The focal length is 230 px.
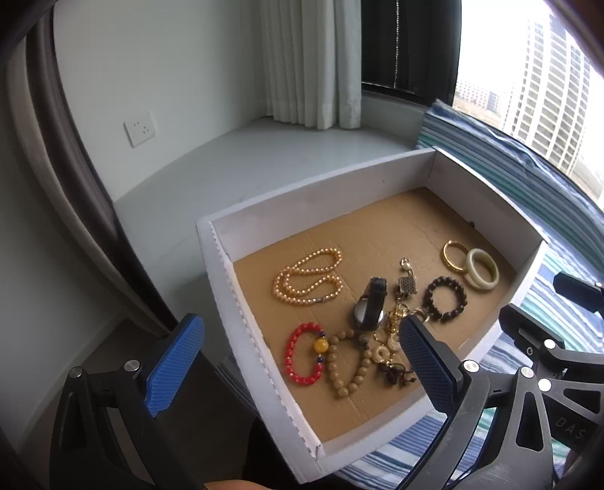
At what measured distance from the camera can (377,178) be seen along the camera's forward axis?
38.8 centimetres

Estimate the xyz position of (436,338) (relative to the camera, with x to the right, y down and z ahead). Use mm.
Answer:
(184, 119, 260)

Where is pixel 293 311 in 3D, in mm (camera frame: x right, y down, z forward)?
(-8, 82, 305)

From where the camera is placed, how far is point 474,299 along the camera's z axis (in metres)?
0.287

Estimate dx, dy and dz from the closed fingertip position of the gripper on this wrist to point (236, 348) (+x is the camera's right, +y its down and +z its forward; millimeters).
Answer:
(-53, 48, 49)

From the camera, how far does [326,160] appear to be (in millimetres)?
564

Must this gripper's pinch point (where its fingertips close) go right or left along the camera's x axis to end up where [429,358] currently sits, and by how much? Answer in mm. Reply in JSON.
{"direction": "right", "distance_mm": 53}

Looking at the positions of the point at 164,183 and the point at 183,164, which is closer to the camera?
the point at 164,183

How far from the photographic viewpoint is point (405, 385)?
22.7 cm

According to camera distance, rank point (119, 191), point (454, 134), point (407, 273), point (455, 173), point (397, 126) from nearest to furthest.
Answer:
point (407, 273)
point (455, 173)
point (454, 134)
point (119, 191)
point (397, 126)

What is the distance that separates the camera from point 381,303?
24.3cm

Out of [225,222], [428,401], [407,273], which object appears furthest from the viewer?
[407,273]

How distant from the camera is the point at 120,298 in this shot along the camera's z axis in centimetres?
55.9

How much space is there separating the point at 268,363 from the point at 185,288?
0.700 ft

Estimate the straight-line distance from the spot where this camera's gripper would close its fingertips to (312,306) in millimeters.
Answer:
183

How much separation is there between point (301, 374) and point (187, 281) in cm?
23.4

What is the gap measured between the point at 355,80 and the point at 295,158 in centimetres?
35.1

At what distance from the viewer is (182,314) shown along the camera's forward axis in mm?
313

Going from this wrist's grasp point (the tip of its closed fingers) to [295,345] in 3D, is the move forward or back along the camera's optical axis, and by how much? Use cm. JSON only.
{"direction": "forward", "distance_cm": 14.4}

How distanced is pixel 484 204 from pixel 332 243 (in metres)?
0.317

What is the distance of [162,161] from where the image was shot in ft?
2.062

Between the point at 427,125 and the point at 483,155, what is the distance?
7.54 inches

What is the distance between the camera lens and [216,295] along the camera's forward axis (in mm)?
214

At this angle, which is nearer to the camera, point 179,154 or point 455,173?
point 455,173

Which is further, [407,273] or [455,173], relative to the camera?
[455,173]

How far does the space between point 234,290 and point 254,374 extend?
0.284 feet

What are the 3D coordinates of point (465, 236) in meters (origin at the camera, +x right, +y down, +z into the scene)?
(0.323, -0.027, 0.371)
